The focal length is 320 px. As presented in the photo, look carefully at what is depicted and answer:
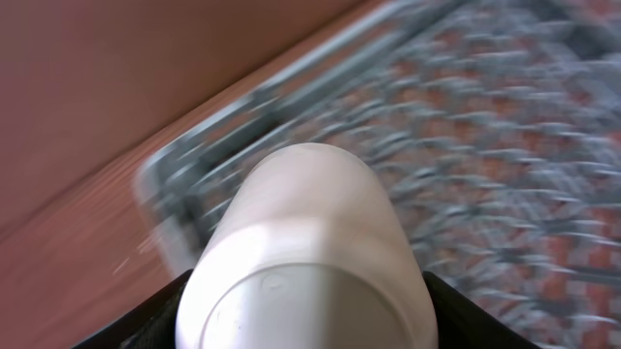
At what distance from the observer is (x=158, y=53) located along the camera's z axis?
13.42 inches

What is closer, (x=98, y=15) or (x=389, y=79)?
(x=98, y=15)

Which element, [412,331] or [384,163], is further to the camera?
[384,163]

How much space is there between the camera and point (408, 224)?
344mm

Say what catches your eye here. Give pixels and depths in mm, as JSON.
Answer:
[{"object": "white cup", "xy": [306, 253], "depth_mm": 65}]

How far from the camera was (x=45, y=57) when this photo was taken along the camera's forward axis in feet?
0.914

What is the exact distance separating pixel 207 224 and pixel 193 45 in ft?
0.693

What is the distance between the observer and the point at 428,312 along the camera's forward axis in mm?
72

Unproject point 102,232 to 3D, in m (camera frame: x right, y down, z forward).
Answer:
(-0.280, 0.081, 0.426)

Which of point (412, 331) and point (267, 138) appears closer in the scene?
point (412, 331)

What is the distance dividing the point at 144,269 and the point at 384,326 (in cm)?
42.0

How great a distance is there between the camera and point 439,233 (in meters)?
0.337

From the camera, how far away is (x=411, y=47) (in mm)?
376

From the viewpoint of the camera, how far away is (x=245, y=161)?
0.391m

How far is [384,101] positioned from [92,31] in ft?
0.995

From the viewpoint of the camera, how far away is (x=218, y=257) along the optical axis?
70mm

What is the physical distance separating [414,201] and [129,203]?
0.372 m

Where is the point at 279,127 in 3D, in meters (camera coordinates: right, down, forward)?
(-0.034, -0.056, 0.385)
